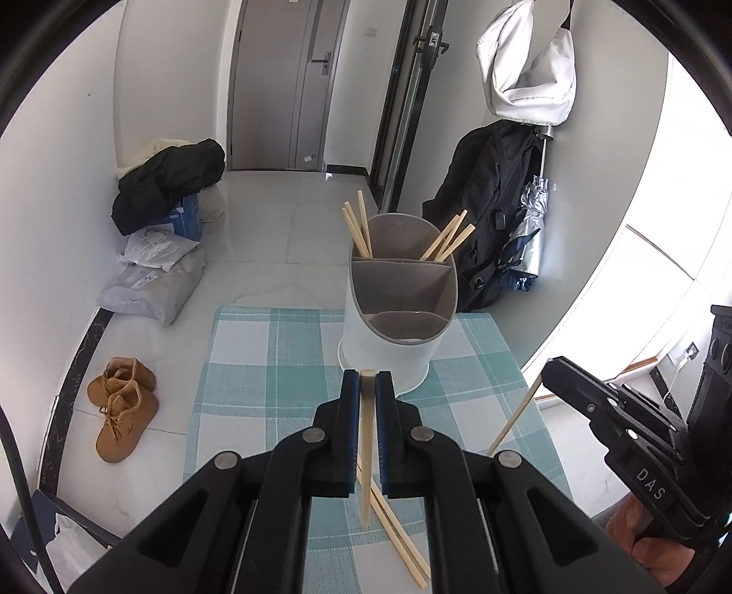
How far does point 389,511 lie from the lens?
8.76 inches

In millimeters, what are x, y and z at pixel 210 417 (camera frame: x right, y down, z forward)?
(-170, 116, 260)

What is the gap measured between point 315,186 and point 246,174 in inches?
26.08

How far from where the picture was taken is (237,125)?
1.802 metres

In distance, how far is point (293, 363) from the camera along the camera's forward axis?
33.8 centimetres

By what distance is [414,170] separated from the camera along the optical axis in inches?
43.25

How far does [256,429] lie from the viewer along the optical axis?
0.265 metres

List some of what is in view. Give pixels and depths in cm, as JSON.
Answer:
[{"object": "table", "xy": [256, 347], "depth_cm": 34.4}, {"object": "holder", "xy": [398, 315], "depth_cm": 26.9}]

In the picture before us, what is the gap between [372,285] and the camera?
28.6 cm

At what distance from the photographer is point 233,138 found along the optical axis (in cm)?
187.9

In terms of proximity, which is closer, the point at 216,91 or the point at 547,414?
the point at 547,414

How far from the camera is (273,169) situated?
2.164 m

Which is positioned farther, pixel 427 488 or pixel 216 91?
pixel 216 91

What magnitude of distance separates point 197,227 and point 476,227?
1.228m

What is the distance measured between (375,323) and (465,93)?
87.5cm

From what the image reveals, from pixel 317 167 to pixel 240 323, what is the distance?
2270mm

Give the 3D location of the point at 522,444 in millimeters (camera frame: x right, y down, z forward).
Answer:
(200, 169, 291)

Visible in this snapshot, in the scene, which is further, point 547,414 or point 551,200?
point 547,414
